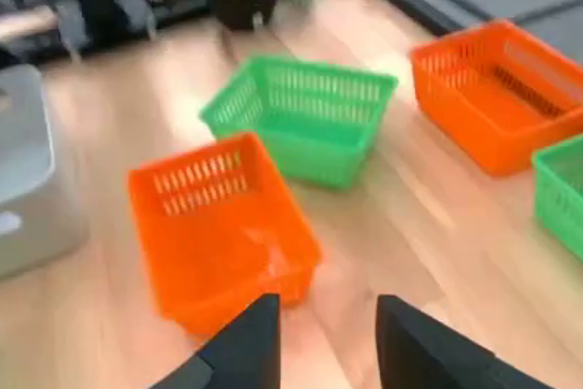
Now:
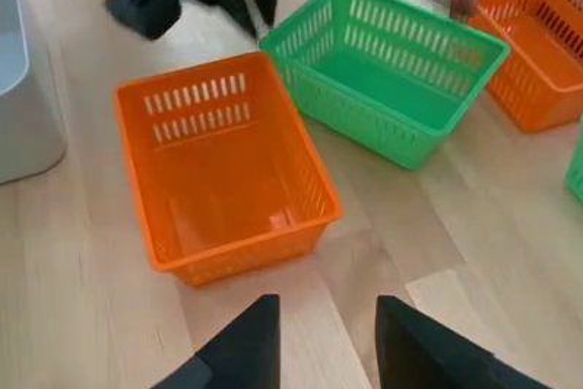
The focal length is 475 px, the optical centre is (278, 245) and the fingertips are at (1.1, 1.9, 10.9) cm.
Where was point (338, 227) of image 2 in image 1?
[326, 271]
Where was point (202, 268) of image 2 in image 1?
[205, 316]
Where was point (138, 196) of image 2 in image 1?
[147, 261]
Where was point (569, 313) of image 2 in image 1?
[550, 335]
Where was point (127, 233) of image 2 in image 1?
[140, 295]
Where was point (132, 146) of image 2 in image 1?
[143, 220]
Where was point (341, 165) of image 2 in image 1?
[322, 217]
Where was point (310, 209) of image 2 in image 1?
[299, 257]
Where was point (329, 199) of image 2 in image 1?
[313, 245]
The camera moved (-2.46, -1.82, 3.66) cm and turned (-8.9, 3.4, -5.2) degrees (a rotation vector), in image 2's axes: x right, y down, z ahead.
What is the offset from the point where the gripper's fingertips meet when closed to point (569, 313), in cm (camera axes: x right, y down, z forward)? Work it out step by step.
Match in image 1: (550, 335)
Lens distortion: small
Without the rotation = (550, 335) rotated by (8.9, -3.4, 5.2) degrees = (503, 280)
Shift in x = 503 - 569 = -66 px
Pixels from centre = 503 - 278 = 225 px
Depth = (focal length * move right - pixels from centre * move ahead) / shift = (475 * (-2.46) - 225 * 3.66) / (-66) = (-1168.5 - 823.5) / (-66) = -1992 / (-66) = 30.2 cm
Right of the camera ≈ 18.7 cm
Down from the camera ≈ 4.4 cm
Offset = (right, down, depth) - fingertips = (18.7, 4.4, 30.2) - (1.1, 1.9, 10.9) = (17.6, 2.5, 19.3) cm
Between the fingers? no
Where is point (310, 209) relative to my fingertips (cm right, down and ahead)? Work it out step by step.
Match in image 1: (299, 257)
Lens distortion: small
Without the rotation = (299, 257) rotated by (8.9, -3.4, 5.2) degrees = (273, 184)
Shift in x = 273 - 310 = -37 px
Pixels from centre = 273 - 278 = -5 px
Depth = (focal length * move right - pixels from centre * move ahead) / shift = (475 * (-2.46) - (-5) * 3.66) / (-37) = (-1168.5 - (-18.3)) / (-37) = -1150.2 / (-37) = 31.1 cm
Right of the camera = (x - centre x) * depth / focal length = (310 - 278) * 31.1 / 475 = 2.1 cm
Down from the camera = (y - centre y) * depth / focal length = (209 - 245) * 31.1 / 475 = -2.4 cm
Offset = (right, down, depth) - fingertips = (2.1, -2.4, 31.1) - (1.1, 1.9, 10.9) = (1.0, -4.3, 20.2) cm
Between the fingers? no
